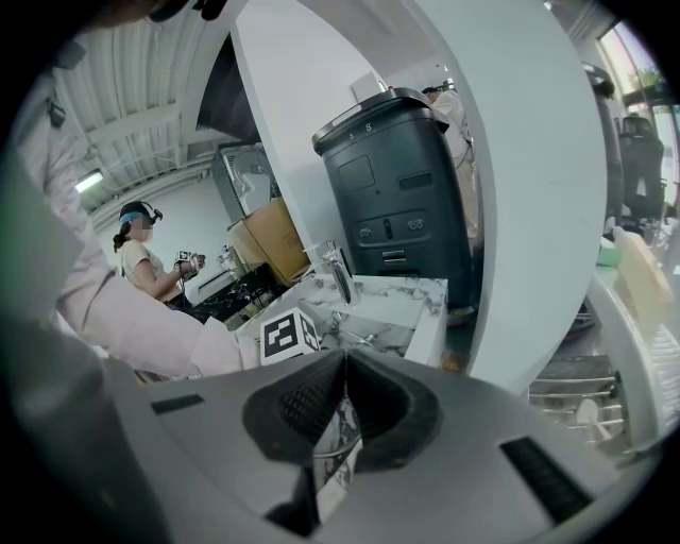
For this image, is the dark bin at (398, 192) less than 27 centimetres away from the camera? No.
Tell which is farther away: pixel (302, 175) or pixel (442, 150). Pixel (302, 175) is deeper.
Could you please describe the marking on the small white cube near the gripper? It has a black and white square pattern that looks like a fiducial marker.
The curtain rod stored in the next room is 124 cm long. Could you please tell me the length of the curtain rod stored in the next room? The curtain rod is 124 cm long.
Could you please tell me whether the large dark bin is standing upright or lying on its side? Standing upright
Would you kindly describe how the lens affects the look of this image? The image has a strong wide-angle, fisheye-style distortion with dark, rounded corners.
